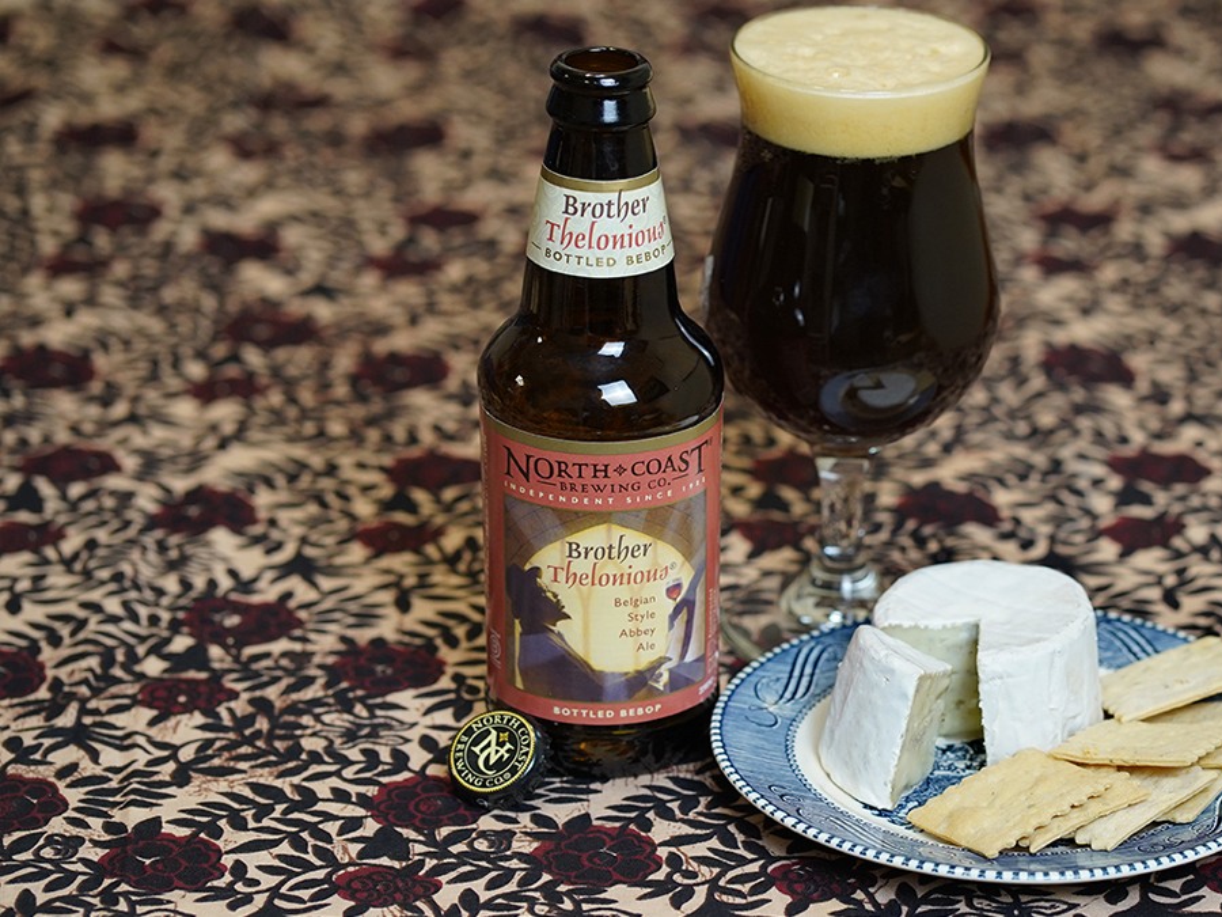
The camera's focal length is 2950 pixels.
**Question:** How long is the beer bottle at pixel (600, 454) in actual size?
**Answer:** Around 20.1 cm

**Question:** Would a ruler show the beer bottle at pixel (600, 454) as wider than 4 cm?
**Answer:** Yes

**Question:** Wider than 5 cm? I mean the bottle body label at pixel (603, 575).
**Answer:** Yes

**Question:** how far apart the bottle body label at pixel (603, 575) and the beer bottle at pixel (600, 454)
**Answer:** Around 3.6 cm

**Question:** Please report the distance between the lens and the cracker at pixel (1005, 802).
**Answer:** Around 81.2 cm

